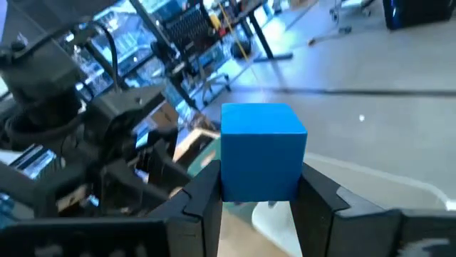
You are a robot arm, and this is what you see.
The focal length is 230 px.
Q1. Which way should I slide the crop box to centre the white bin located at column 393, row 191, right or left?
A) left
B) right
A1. B

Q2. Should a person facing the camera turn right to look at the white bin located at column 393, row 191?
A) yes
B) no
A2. B

